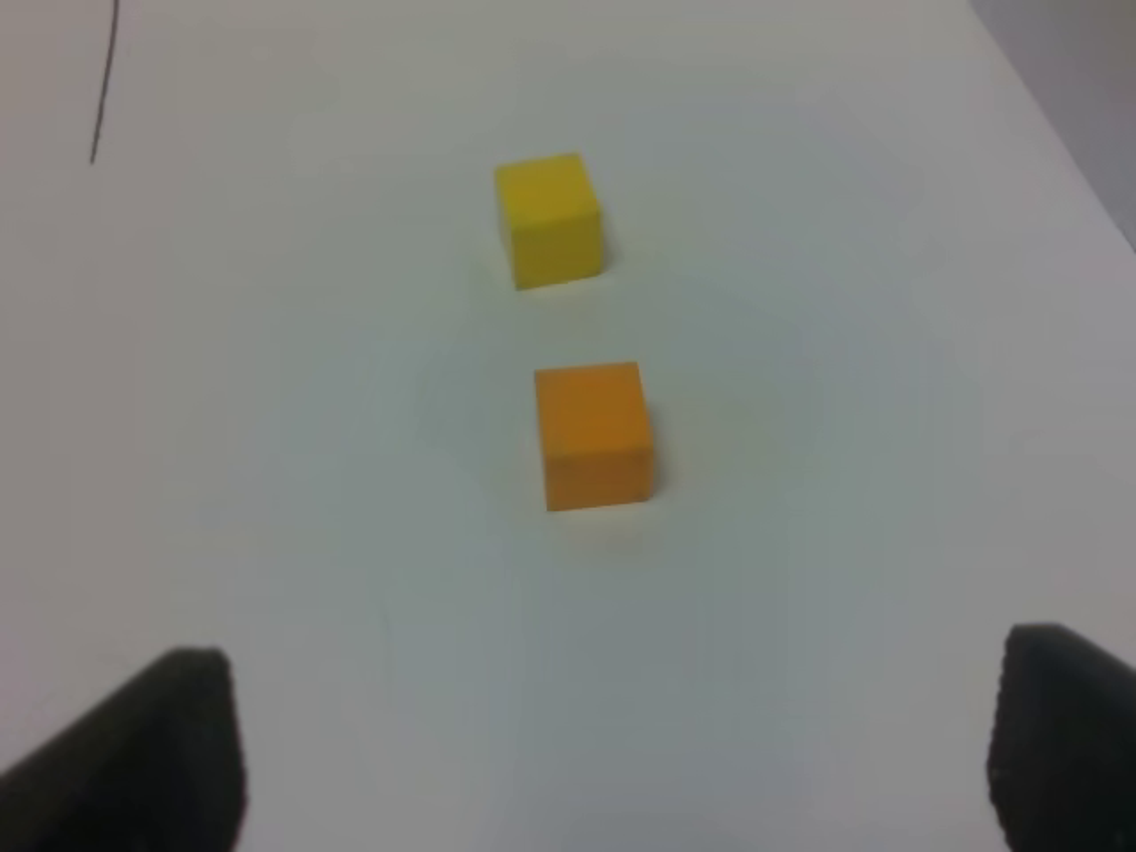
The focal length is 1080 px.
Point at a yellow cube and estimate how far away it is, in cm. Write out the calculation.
Location: (551, 208)
Opposite edges: (540, 160), (562, 281)
Apparent size = √((562 − 540)² + (281 − 160)²) = 123 px
Physical size ≈ 5.4 cm
Depth = focal length × physical size / apparent size = 1080 × 5.4 / 123 = 47.4 cm
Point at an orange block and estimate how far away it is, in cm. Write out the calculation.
Location: (597, 448)
Opposite edges: (589, 367), (602, 505)
Apparent size = √((602 − 589)² + (505 − 367)²) = 139 px
Physical size ≈ 5.3 cm
Depth = focal length × physical size / apparent size = 1080 × 5.3 / 139 = 41.2 cm
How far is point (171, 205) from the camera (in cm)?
52.2
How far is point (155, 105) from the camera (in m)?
0.570
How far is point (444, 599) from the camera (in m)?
0.392
